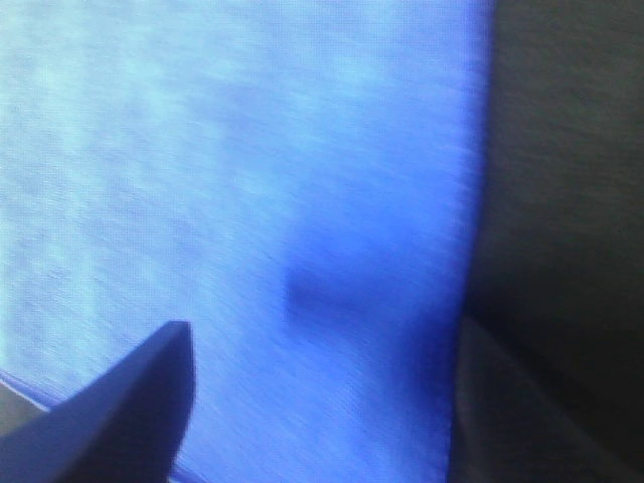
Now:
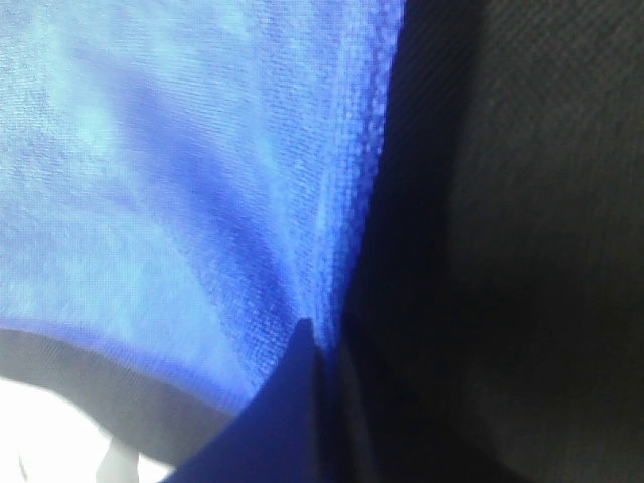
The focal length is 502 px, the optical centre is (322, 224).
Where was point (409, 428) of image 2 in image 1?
on the gripper
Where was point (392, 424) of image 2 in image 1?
on the gripper
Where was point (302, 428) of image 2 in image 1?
on the gripper
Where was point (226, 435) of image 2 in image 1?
on the gripper
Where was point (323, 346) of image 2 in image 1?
on the gripper
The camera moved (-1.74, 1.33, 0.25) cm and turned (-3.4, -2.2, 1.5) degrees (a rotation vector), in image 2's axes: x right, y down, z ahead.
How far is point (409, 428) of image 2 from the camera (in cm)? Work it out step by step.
In image 1: it moves with the camera, so can't triangulate
Depth ≈ 7.2 cm
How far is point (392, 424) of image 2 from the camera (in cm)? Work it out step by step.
In image 1: it moves with the camera, so can't triangulate
Depth ≈ 7.4 cm
